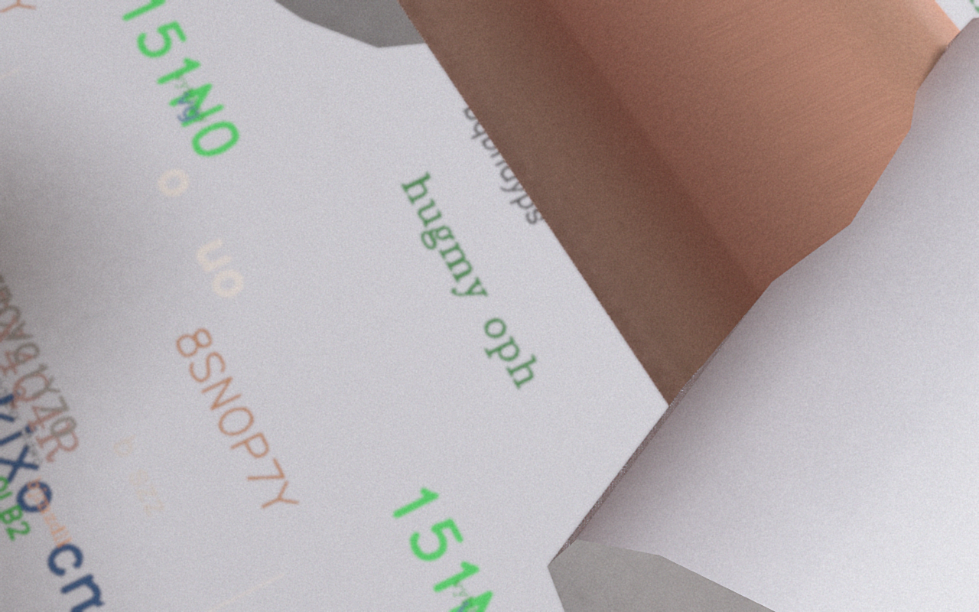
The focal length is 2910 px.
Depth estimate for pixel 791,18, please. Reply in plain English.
The depth is 45.1 centimetres.
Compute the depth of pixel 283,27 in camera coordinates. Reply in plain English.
Its depth is about 82.8 centimetres.
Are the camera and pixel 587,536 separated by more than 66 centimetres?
no
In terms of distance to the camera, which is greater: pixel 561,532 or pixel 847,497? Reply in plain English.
Probably pixel 561,532.
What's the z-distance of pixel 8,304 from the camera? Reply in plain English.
Somewhere near 79.5 centimetres.
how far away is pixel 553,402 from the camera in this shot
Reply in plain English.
I'd estimate 78.2 centimetres.
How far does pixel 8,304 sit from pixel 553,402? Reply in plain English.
That's roughly 15.1 centimetres.
